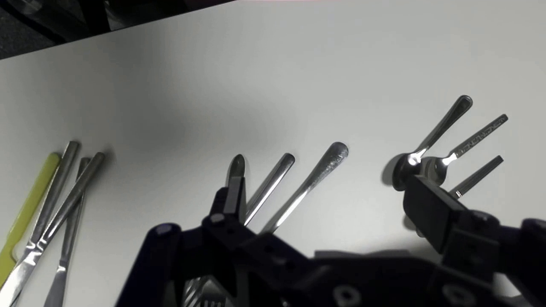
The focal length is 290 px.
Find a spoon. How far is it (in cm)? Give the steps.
Location: (408, 163)
Endpoints: (393, 185), (466, 95)
Apparent size = √((466 - 393)² + (185 - 95)²) = 116 px
True size ≈ 13.4 cm
Depth = focal length × true size / apparent size = 290 × 13.4 / 116 = 33.5 cm
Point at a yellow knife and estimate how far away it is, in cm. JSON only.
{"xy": [46, 174], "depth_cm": 30.5}
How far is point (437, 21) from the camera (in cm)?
32.9
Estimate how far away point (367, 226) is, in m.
0.322
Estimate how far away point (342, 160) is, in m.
0.321
